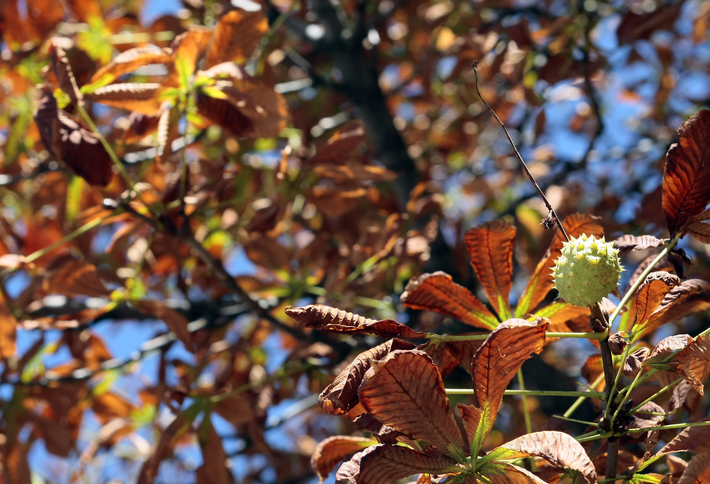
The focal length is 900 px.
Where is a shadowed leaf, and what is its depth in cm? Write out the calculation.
Position in the image: (346, 321)
Endpoints: (285, 311), (424, 334)
Size in the image = √((424 − 285)² + (334 − 311)²) = 141 px
True size ≈ 10.0 cm
Distance = focal length × true size ÷ size in the image = 900 × 10.0 ÷ 141 = 63.8 cm
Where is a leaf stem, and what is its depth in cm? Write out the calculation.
Position in the image: (519, 157)
Endpoints: (471, 64), (569, 240)
Size in the image = √((569 − 471)² + (240 − 64)²) = 201 px
True size ≈ 14.6 cm
Distance = focal length × true size ÷ size in the image = 900 × 14.6 ÷ 201 = 65.4 cm
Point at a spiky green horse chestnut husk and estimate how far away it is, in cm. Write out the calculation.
Position in the image: (586, 270)
Endpoints: (566, 301), (605, 241)
Size in the image = √((605 − 566)² + (301 − 241)²) = 72 px
True size ≈ 4.9 cm
Distance = focal length × true size ÷ size in the image = 900 × 4.9 ÷ 72 = 61.2 cm
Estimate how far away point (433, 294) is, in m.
0.758
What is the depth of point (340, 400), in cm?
62.7
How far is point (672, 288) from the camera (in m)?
0.651
